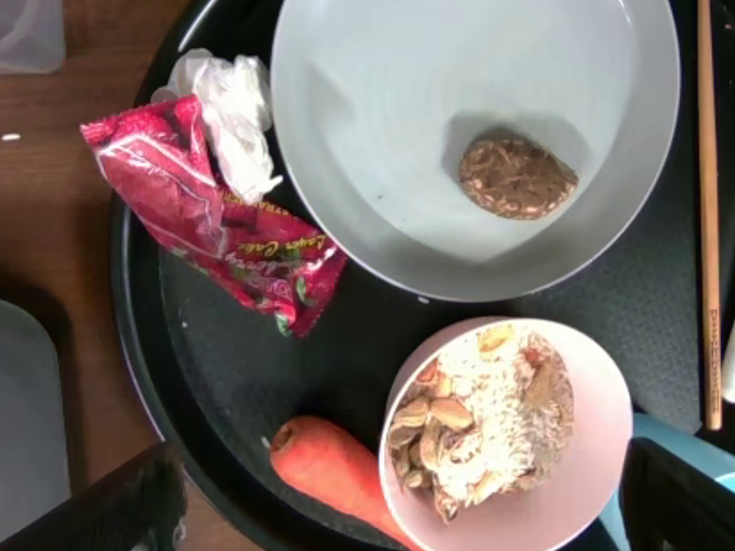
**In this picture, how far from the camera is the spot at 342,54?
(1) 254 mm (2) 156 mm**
(1)

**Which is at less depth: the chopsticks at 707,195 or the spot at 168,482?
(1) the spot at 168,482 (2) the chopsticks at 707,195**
(1)

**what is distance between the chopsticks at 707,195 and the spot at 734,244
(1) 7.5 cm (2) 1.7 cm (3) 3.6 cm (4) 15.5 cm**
(3)

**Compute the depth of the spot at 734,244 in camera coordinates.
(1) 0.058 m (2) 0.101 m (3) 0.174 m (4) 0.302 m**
(4)

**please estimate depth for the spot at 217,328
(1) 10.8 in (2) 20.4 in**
(1)

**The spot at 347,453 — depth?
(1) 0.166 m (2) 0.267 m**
(2)

